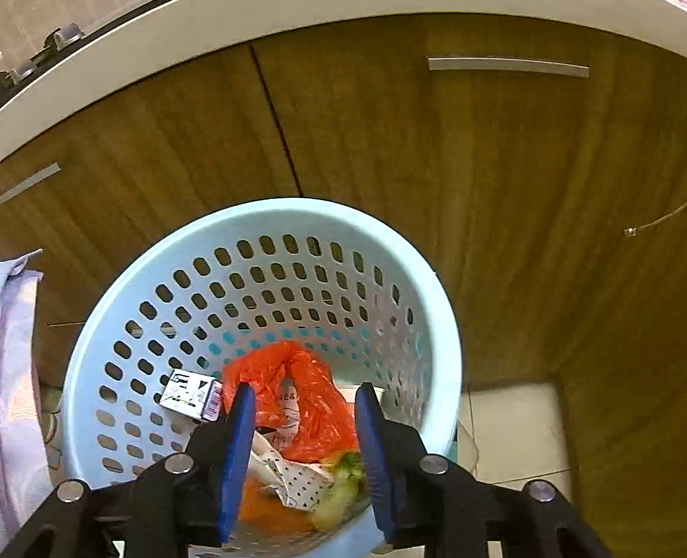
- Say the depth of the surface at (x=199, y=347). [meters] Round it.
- 0.33 metres
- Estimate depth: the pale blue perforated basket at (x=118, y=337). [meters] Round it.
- 0.25 metres
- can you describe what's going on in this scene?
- a gripper is reaching down over a round plastic basket with holes in its sides, which holds a crumpled plastic bag, a small box and some other scraps. behind it are wood-look cabinets under a pale countertop, with a bit of tiled floor showing.
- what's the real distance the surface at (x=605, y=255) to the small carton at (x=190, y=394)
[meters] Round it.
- 0.50 metres
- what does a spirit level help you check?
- it helps you check whether a surface is perfectly horizontal or vertical.
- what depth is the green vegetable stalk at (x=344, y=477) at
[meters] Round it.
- 0.27 metres
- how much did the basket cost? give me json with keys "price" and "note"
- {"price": null, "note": "can't tell the price from a photo"}
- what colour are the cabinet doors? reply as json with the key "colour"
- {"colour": "brown"}
